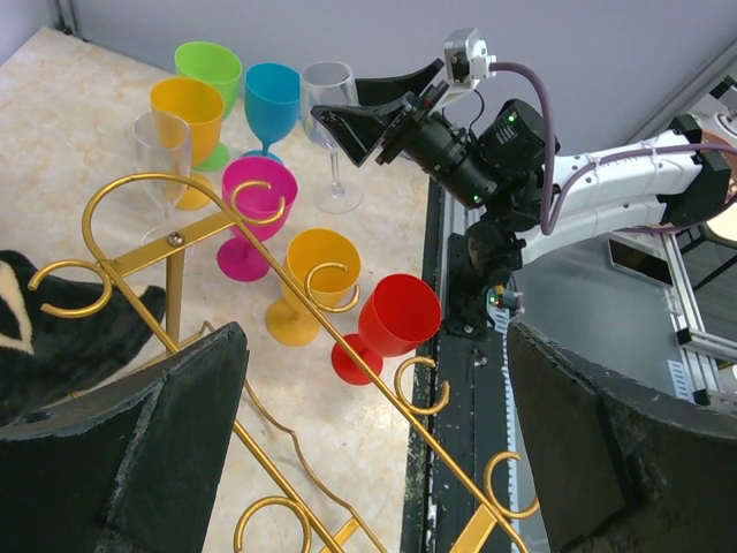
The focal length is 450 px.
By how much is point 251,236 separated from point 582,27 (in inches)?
27.04

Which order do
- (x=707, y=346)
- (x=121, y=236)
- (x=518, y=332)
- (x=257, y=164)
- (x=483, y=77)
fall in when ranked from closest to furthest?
(x=518, y=332) < (x=483, y=77) < (x=257, y=164) < (x=121, y=236) < (x=707, y=346)

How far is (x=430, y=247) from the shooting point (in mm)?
783

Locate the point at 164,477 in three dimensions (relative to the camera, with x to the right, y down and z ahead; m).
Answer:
(-0.043, 0.041, 0.092)

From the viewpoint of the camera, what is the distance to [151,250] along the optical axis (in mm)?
250

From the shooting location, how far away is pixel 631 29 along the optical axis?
0.692m

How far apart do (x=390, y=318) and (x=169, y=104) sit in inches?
15.19

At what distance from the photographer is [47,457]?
2.37 inches

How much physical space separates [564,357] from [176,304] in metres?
0.279

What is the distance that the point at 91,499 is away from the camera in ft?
0.227

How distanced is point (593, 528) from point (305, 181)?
0.719m

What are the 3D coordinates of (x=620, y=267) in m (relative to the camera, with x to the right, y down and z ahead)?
(0.503, -0.019, 0.914)

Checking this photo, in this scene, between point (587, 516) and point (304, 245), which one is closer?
point (587, 516)

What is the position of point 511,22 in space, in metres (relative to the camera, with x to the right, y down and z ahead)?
(0.218, -0.403, 0.705)

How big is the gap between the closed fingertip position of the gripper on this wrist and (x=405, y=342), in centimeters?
33.2

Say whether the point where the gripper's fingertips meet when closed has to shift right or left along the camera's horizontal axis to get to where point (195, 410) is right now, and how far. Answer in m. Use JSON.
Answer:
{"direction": "left", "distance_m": 0.044}

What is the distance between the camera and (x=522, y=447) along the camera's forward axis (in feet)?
2.090

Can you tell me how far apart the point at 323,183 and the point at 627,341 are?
618mm

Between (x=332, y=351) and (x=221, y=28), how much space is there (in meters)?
0.592

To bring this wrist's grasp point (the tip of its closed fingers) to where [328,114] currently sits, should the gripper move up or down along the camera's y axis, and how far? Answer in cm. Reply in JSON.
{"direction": "up", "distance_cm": 19.4}

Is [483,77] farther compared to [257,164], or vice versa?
[257,164]

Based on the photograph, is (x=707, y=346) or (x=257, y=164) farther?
(x=707, y=346)

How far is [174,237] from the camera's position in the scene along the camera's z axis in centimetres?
25.9

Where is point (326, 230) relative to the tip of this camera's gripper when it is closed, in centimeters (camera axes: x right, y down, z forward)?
(-5.5, -7.1, 36.0)

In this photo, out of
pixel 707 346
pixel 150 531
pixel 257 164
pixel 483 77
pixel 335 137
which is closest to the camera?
pixel 150 531

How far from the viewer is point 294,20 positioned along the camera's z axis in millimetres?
745

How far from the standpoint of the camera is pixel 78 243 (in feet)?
1.886
